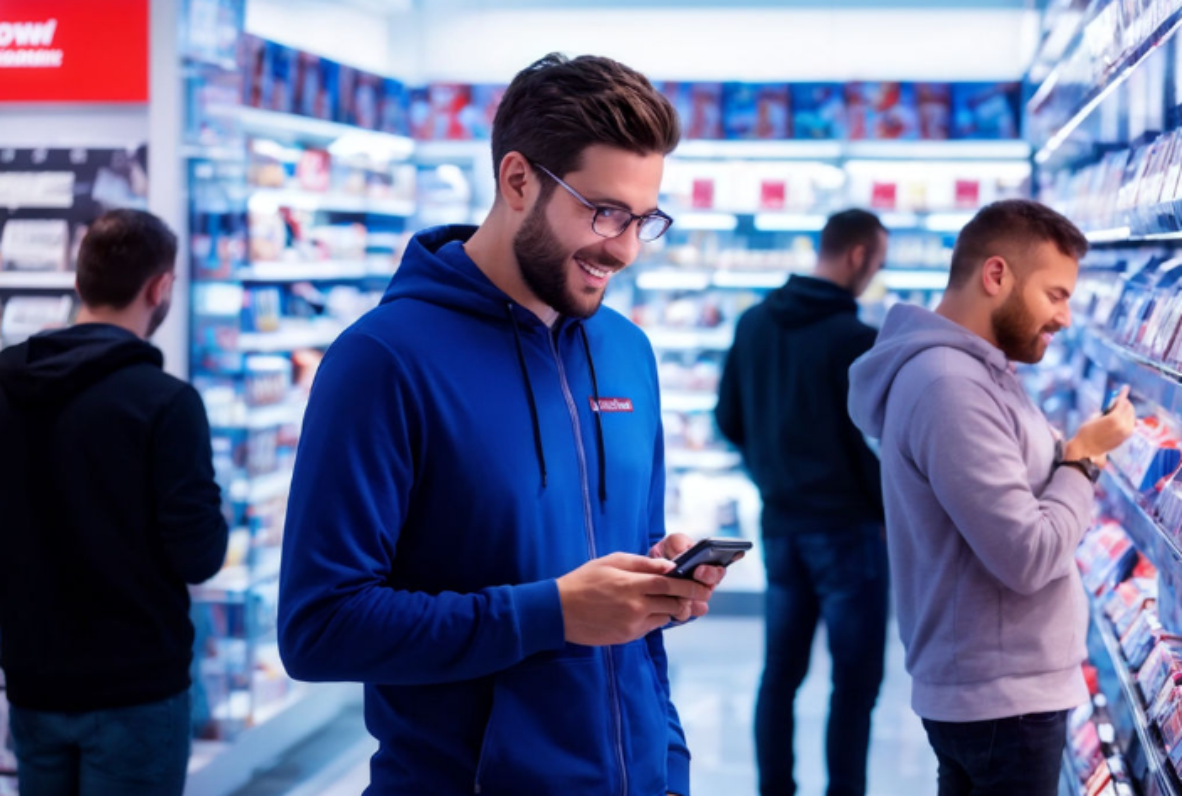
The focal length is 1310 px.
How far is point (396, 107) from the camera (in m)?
7.02
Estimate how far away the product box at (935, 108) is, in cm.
730.9
